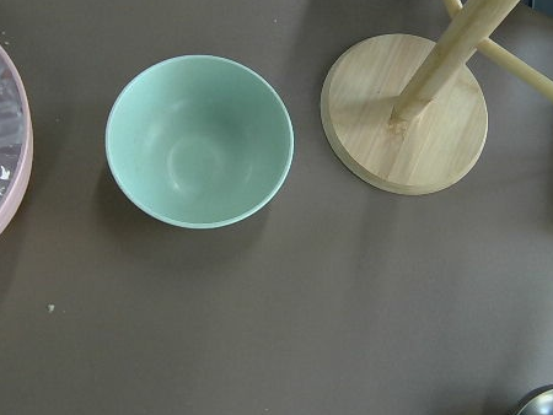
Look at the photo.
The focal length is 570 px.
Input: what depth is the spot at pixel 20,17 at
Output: 47.8 cm
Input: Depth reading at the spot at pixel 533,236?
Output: 48.3 cm
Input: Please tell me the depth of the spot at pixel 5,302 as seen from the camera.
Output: 42.0 cm
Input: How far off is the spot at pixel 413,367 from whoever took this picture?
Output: 44.3 cm
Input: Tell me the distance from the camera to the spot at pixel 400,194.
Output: 47.9 cm
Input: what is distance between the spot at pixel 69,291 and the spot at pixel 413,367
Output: 26.6 cm
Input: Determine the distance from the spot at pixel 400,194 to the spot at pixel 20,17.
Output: 35.4 cm
